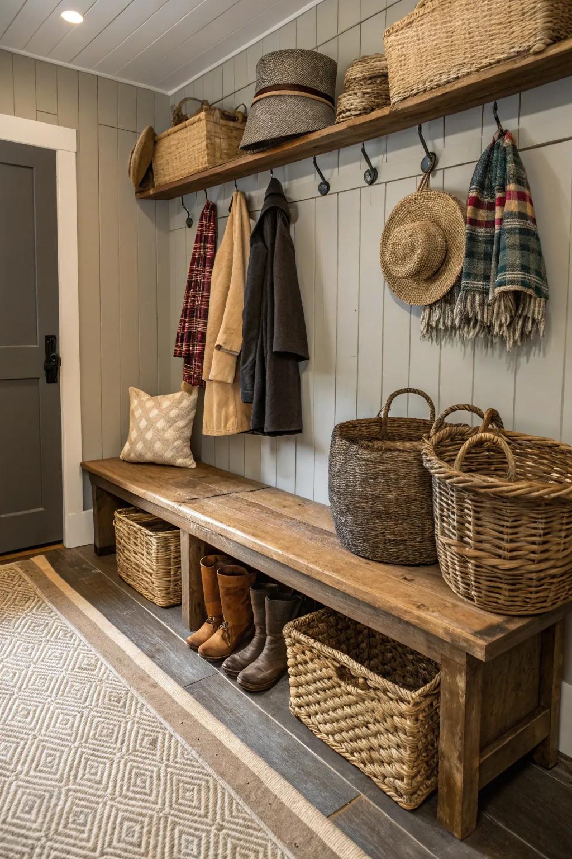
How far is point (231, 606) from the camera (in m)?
2.191
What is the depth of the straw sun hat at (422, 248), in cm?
189.5
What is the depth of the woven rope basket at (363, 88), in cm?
197.3
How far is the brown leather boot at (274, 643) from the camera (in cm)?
202.7
